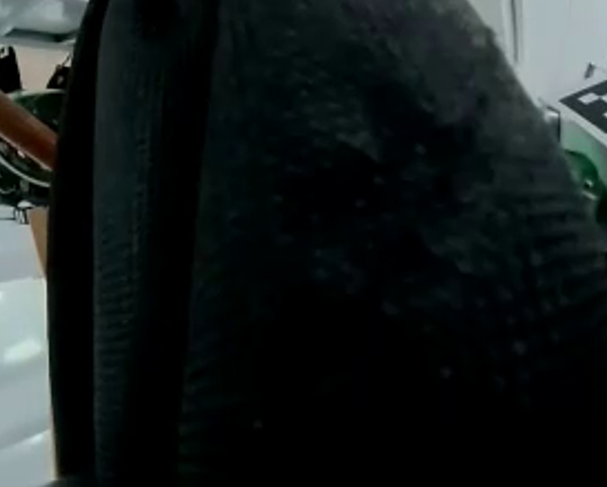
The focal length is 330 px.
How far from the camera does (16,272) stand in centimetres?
37.1

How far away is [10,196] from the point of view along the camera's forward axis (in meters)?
0.51

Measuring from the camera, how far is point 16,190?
1.645ft

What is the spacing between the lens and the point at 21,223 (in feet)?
1.56

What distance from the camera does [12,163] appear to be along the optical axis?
47.5 centimetres

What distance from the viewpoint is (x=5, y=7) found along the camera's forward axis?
0.52m

